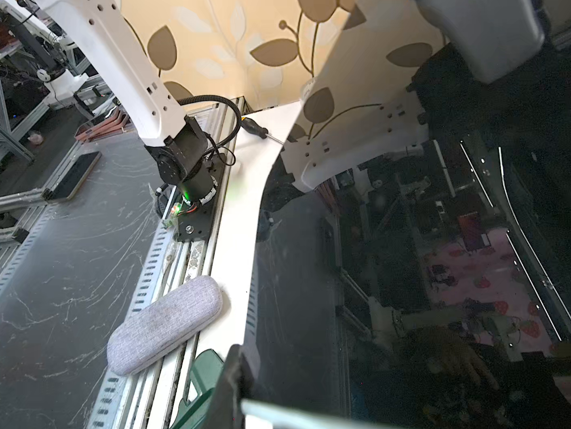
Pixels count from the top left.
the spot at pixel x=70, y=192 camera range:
627 millimetres.
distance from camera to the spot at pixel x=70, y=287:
461 millimetres.
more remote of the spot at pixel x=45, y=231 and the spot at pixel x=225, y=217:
The spot at pixel x=45, y=231.
